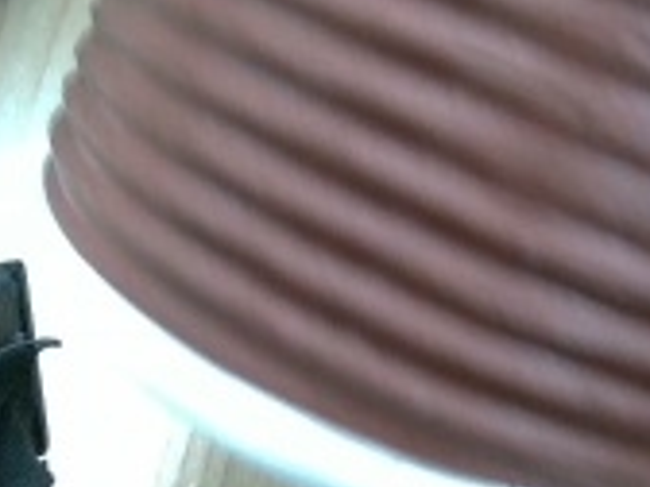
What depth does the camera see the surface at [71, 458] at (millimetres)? 157 millimetres.
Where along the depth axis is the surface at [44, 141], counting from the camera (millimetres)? Around 181 millimetres.
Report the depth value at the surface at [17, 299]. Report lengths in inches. That's 3.4 inches.
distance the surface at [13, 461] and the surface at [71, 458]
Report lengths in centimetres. ~7.8 centimetres
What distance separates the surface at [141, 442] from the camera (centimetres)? Looks like 16.0 centimetres.
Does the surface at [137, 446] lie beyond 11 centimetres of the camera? Yes
